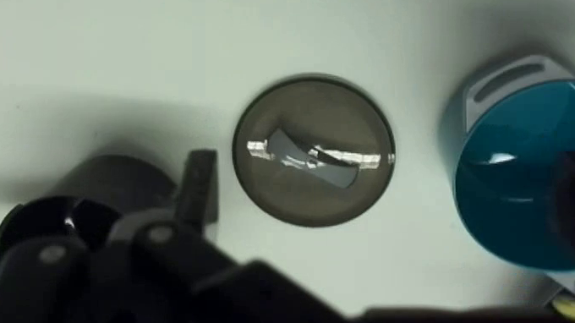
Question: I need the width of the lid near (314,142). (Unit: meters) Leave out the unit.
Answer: 0.111

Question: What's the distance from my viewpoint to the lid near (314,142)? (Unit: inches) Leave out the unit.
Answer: 17.1

